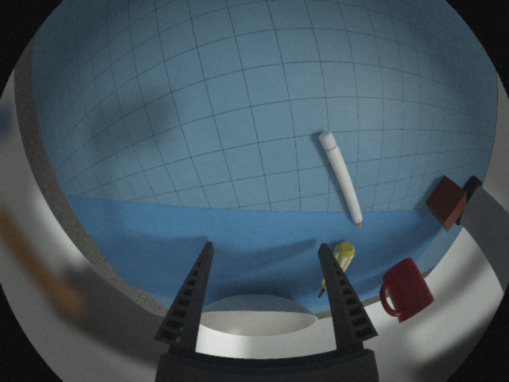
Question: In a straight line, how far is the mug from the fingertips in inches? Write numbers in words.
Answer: Nine inches

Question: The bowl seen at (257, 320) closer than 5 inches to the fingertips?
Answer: No

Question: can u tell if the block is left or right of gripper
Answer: Right

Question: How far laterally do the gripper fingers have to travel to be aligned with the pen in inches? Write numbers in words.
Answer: Two inches right

